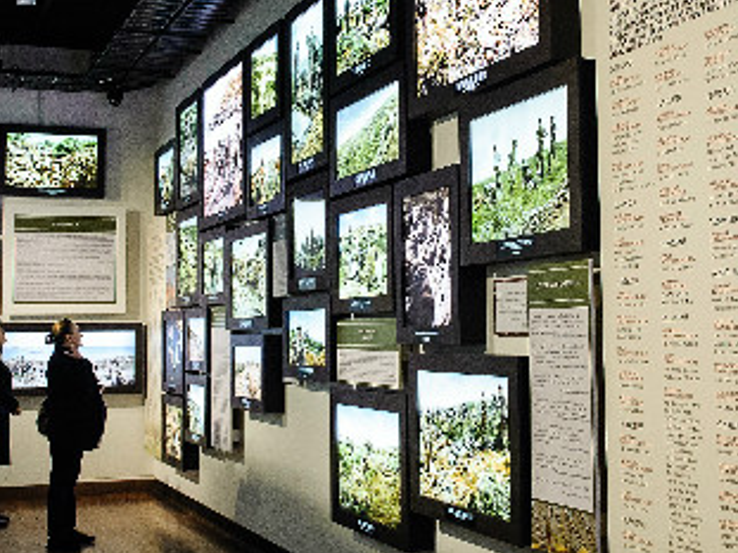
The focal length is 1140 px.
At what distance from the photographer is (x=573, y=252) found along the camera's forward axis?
12.6 feet

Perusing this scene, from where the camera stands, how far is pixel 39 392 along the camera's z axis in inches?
417

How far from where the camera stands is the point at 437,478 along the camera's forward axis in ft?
15.5

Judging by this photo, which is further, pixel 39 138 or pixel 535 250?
pixel 39 138

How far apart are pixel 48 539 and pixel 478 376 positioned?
485 cm

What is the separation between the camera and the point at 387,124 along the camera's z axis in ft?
17.1

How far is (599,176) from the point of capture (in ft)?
12.4

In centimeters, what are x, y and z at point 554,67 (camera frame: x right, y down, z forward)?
(65, -73, 395)

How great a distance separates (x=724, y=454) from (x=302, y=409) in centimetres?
372

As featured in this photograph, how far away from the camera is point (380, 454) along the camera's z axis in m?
5.26

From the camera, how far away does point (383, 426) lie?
524 centimetres

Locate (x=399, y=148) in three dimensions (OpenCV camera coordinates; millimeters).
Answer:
(139, -571, 5063)

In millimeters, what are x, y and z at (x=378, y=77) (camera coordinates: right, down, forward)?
(46, -939, 5353)

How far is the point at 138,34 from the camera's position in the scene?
8563mm

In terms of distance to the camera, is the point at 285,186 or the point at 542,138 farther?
the point at 285,186

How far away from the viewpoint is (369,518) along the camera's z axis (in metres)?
5.39

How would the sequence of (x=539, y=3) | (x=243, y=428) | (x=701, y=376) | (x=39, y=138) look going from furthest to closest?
(x=39, y=138) → (x=243, y=428) → (x=539, y=3) → (x=701, y=376)

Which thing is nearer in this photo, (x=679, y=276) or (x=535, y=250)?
(x=679, y=276)

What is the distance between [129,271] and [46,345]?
101 cm

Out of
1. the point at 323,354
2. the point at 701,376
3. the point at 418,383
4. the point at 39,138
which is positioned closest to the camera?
the point at 701,376

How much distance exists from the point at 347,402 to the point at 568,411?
1.91m

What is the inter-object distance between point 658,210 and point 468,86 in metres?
1.29

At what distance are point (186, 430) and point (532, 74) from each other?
560cm
